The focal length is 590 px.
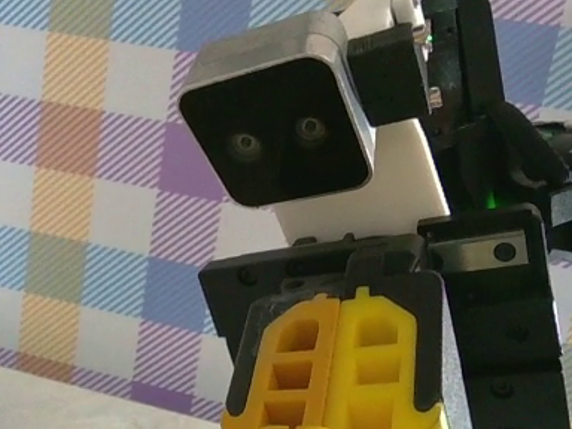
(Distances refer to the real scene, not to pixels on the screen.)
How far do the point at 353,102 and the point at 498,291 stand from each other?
68 millimetres

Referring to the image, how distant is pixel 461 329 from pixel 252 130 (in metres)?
0.083

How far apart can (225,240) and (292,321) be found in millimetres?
609

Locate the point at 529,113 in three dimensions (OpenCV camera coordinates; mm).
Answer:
(275, -113, 663)

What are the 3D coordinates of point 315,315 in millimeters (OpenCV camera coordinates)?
(7, 24, 141)

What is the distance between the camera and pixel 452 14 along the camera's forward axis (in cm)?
22.3

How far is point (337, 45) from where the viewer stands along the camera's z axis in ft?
0.457

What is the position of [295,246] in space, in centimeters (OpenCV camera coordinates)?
(0.3, 1.0, 18.0)

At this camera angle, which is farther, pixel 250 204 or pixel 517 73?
pixel 517 73

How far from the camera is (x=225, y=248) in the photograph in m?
0.746

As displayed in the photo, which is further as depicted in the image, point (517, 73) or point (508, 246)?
point (517, 73)

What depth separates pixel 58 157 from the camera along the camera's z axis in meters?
0.776

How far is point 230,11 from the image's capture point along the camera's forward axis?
0.712m

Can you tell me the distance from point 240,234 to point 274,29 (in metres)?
0.601

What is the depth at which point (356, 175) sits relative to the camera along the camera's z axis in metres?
0.155

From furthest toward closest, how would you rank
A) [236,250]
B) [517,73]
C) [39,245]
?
1. [39,245]
2. [236,250]
3. [517,73]

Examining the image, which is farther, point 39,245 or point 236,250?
point 39,245

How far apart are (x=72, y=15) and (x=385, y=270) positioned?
72.1cm

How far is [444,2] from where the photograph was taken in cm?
22.0

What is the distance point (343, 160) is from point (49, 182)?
0.710 meters

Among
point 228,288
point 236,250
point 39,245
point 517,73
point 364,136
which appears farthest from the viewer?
point 39,245

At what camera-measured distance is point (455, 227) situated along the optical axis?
17.0 cm

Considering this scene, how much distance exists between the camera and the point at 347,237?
0.183 meters
